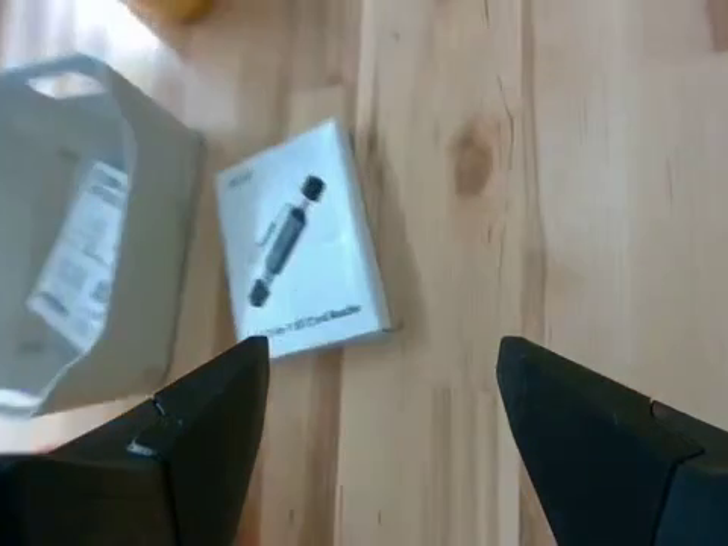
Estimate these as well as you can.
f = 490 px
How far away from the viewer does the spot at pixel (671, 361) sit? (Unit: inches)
7.9in

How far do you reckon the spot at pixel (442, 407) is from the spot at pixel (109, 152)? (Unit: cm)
30.1cm

